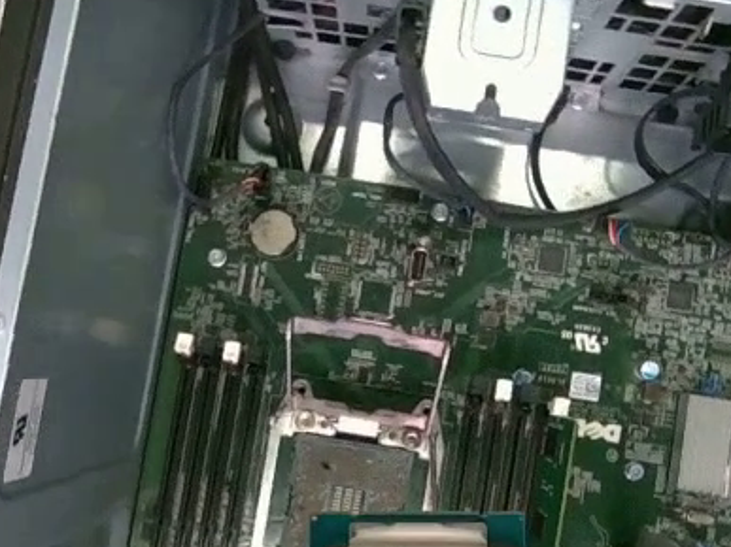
Say which is nearer to the lens: pixel 592,246 or pixel 57,434.
Answer: Pixel 57,434
Say which is nearer to the lens: pixel 42,157 or pixel 407,170.
Answer: Pixel 42,157
Depth reading at pixel 212,268?
Answer: 0.334m
Looking at this photo, what's the depth of pixel 221,121?
Answer: 0.356m
Camera distance of pixel 242,327?
Answer: 0.330m
How far is pixel 42,157 away from pixel 592,246?
Answer: 0.230m
